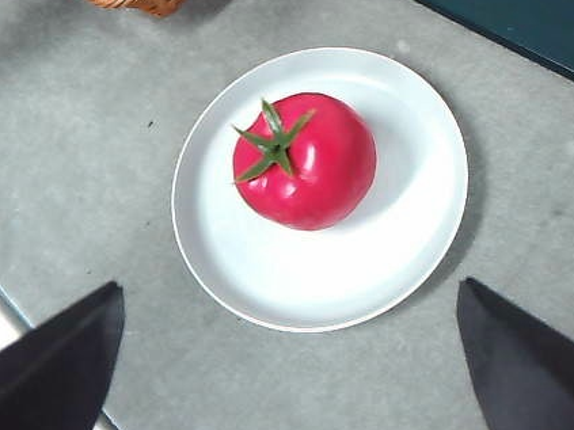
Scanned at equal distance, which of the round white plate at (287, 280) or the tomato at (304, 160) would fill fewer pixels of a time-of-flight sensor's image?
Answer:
the tomato
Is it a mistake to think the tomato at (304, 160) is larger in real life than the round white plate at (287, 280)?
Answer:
yes
